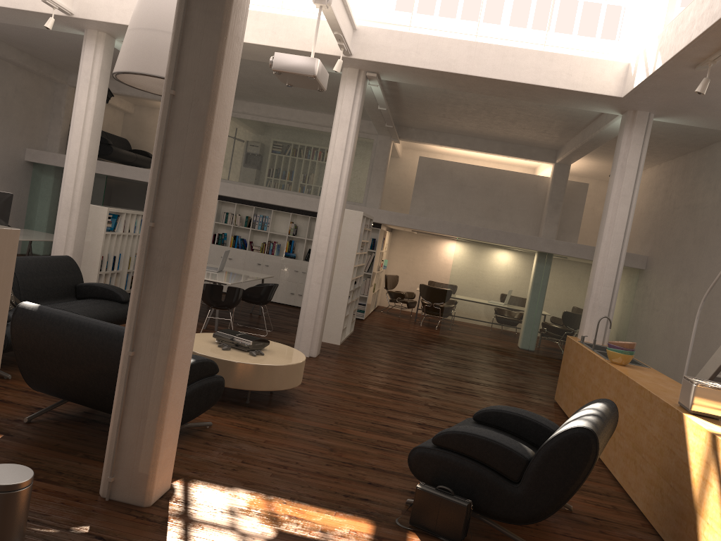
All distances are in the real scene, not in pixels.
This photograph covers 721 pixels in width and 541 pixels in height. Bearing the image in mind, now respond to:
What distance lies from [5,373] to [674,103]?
9662 mm

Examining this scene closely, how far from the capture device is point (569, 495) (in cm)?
474

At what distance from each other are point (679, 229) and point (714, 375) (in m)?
5.77

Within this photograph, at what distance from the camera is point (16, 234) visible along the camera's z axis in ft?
12.8

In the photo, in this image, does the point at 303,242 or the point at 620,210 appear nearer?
the point at 620,210

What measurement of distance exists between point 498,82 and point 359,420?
570 cm

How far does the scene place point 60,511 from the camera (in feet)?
14.2

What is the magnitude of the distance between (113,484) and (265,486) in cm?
126

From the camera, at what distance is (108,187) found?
71.5ft

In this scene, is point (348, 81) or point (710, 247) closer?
point (348, 81)

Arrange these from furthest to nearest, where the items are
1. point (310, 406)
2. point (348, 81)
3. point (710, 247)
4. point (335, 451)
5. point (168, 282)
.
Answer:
1. point (710, 247)
2. point (348, 81)
3. point (310, 406)
4. point (335, 451)
5. point (168, 282)

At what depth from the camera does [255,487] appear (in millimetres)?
5281

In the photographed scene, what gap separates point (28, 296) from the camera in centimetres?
847

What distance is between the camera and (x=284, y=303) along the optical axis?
17222 mm

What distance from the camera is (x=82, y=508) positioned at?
4.42 meters

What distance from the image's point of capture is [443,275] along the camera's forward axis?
68.2 ft

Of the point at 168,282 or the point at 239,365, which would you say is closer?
the point at 168,282

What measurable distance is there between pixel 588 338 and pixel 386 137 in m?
8.70

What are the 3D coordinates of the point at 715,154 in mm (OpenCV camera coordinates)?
(7117, -2320, 12510)

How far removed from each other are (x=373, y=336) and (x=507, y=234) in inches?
173

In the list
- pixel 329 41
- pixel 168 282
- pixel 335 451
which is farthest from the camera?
pixel 329 41

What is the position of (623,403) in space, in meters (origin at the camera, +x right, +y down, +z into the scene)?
(3.09, 1.57, 7.33)

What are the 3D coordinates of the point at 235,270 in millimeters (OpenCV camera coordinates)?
(-2834, 8, 14157)
